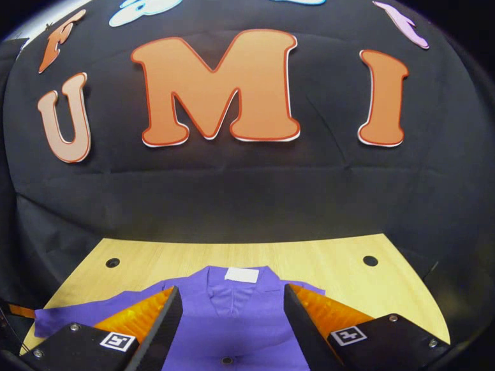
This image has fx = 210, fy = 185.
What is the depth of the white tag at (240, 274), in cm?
55.8
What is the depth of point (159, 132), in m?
0.428
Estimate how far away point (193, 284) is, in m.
0.488
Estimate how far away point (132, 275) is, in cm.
53.5
